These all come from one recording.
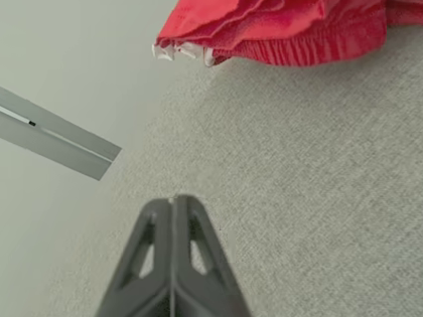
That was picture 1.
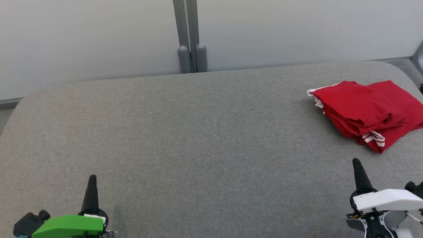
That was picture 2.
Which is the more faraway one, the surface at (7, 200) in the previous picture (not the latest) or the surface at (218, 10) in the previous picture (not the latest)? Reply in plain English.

For the surface at (7, 200) in the previous picture (not the latest) versus the surface at (218, 10) in the previous picture (not the latest), the deeper object is the surface at (7, 200) in the previous picture (not the latest).

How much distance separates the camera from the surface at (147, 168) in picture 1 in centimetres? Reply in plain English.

The estimated depth of the surface at (147, 168) in picture 1 from the camera is 39 centimeters.

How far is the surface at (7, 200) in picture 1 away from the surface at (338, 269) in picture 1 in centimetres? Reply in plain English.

From the surface at (7, 200) in picture 1 to the surface at (338, 269) in picture 1 it is 74 centimeters.

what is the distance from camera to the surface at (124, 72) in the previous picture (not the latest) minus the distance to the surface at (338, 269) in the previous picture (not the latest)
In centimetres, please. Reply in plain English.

Seen from the camera, the surface at (124, 72) in the previous picture (not the latest) lies further off than the surface at (338, 269) in the previous picture (not the latest) by about 57 centimeters.

